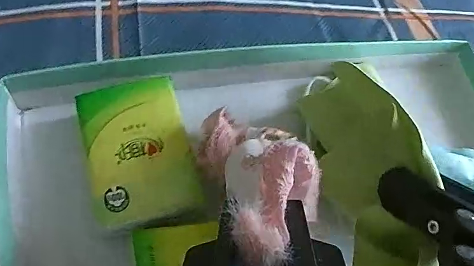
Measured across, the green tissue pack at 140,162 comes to 45 mm.
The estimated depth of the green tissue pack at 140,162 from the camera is 155 mm.
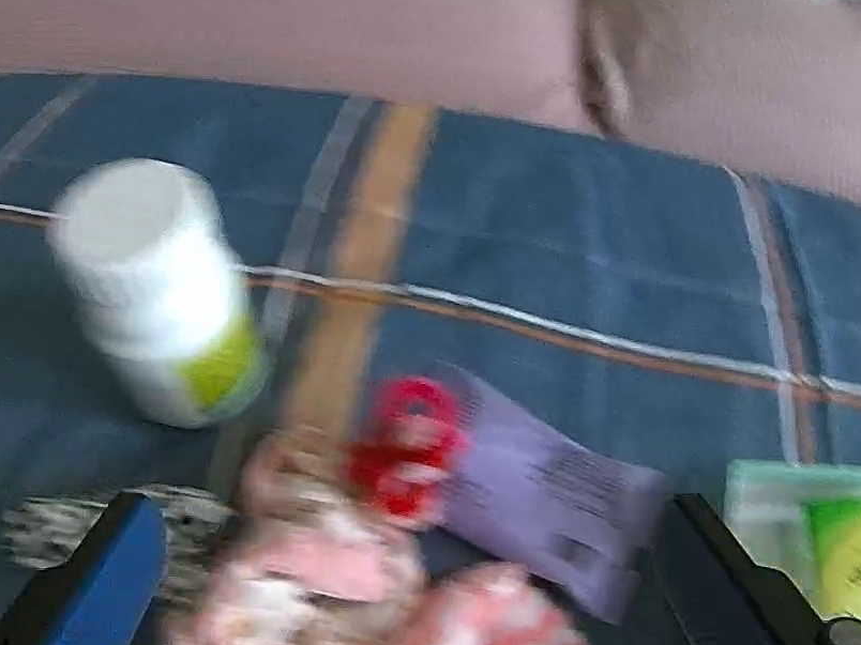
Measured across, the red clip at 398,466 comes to 30 mm.
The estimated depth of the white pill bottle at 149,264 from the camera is 182 mm.
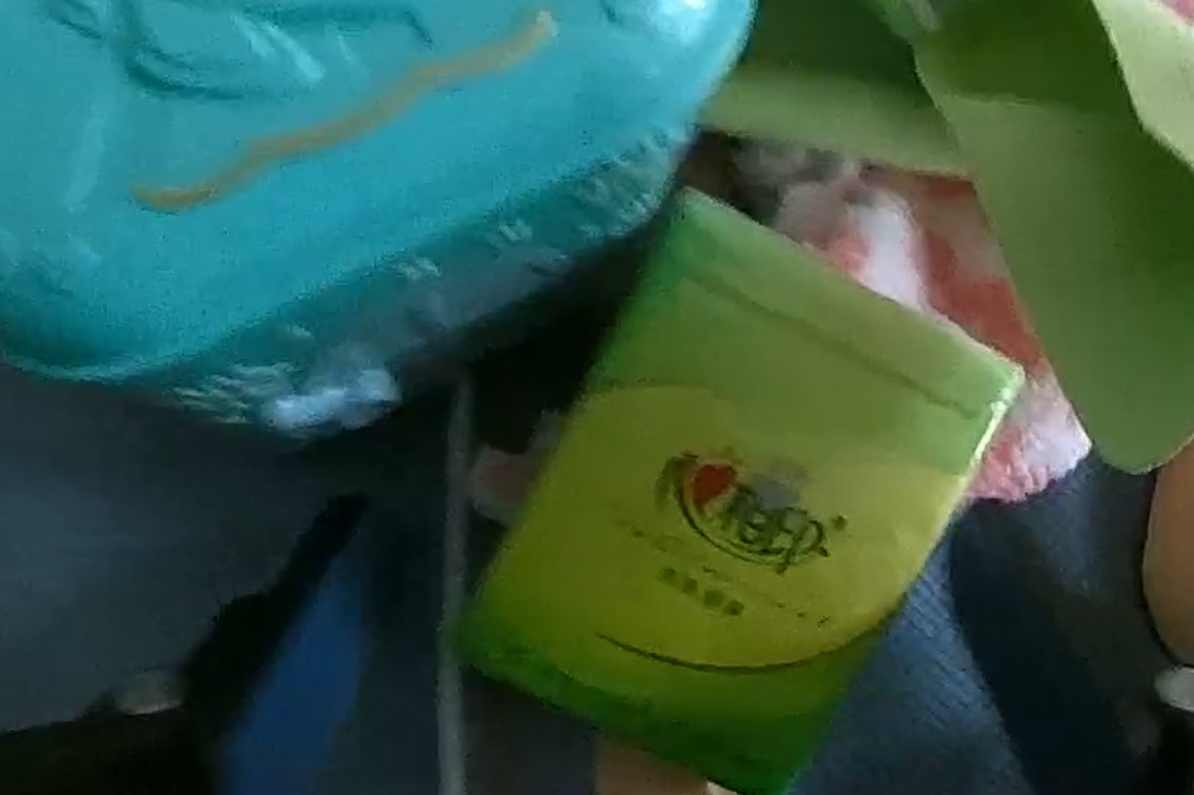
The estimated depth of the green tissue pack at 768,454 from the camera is 99 mm.
